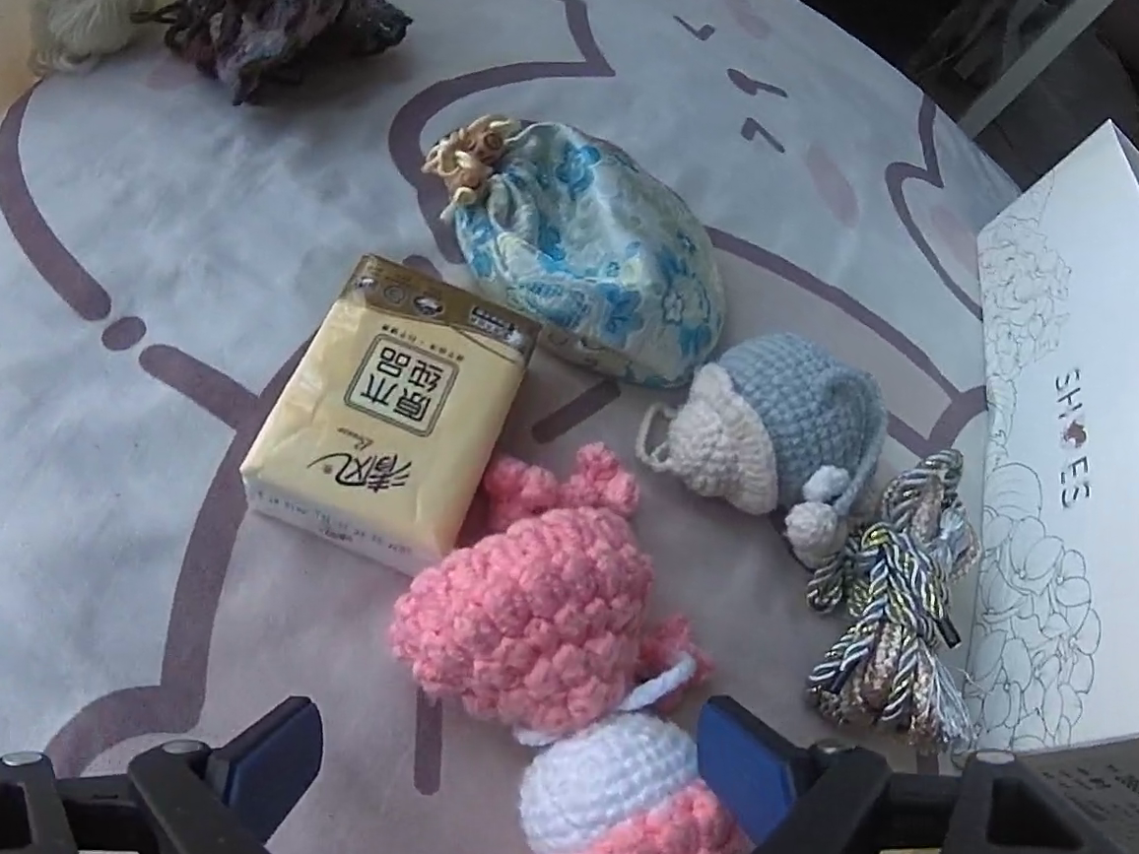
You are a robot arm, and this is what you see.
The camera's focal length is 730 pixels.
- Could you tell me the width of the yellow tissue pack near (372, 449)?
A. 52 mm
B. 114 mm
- A
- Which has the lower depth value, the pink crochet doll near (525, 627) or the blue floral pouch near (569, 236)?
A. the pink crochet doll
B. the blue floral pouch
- A
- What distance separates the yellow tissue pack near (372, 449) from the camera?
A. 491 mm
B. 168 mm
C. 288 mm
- B
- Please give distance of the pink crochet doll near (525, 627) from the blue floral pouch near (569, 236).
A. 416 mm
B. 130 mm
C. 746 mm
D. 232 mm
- B
